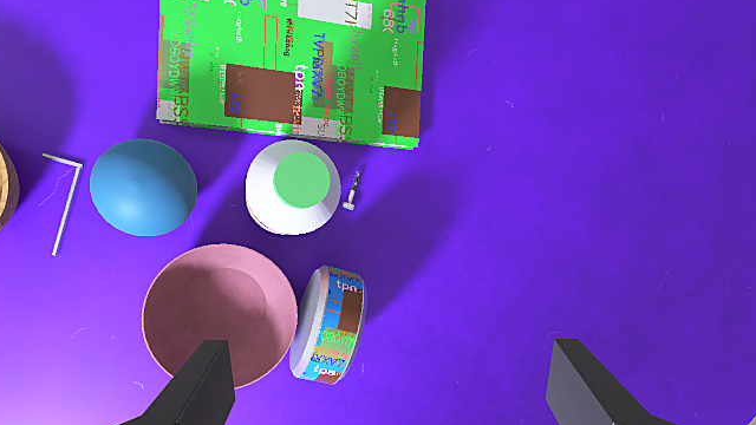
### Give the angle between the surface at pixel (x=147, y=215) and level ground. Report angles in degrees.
Approx. 39°.

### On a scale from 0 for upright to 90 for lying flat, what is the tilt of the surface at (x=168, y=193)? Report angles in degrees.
Approx. 55°.

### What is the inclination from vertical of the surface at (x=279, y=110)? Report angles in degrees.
Approx. 90°.

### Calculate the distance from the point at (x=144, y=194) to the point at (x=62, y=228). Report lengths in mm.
Approx. 94mm.

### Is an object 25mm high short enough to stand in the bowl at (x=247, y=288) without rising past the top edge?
Yes.

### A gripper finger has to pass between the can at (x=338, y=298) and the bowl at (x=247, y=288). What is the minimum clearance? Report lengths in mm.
Approx. 5mm.

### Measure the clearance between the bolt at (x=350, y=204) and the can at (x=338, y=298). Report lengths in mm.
Approx. 56mm.

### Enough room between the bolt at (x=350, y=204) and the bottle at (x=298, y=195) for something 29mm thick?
No.

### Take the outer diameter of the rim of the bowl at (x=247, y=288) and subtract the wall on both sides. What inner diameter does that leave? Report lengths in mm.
Approx. 102mm.

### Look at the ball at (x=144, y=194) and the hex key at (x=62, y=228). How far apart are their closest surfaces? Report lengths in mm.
Approx. 26mm.

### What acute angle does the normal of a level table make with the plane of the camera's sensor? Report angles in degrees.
Approx. 74°.

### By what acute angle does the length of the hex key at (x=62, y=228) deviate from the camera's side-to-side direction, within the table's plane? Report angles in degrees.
Approx. 74°.

